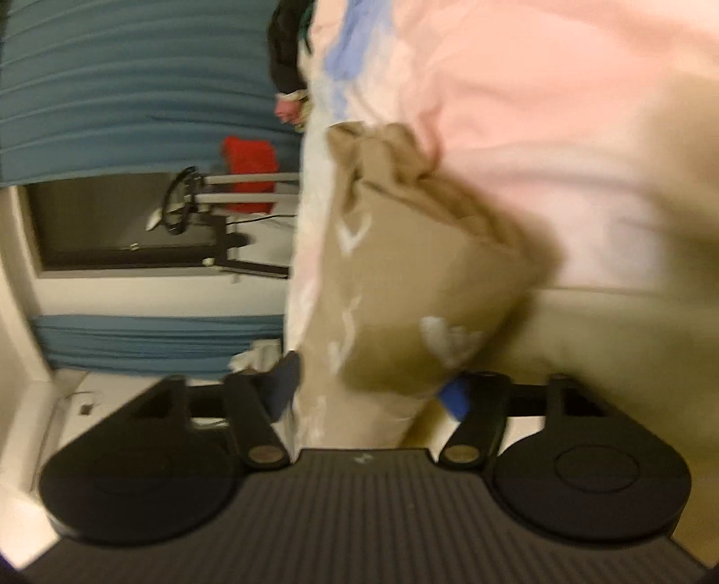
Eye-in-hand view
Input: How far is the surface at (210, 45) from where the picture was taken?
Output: 105.2 centimeters
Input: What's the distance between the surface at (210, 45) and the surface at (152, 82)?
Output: 30.8 centimeters
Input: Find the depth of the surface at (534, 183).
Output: 11.4 centimeters
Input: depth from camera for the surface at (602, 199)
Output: 8.6 centimeters
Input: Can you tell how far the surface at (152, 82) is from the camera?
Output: 105.8 centimeters
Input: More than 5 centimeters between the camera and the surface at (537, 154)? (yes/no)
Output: Yes
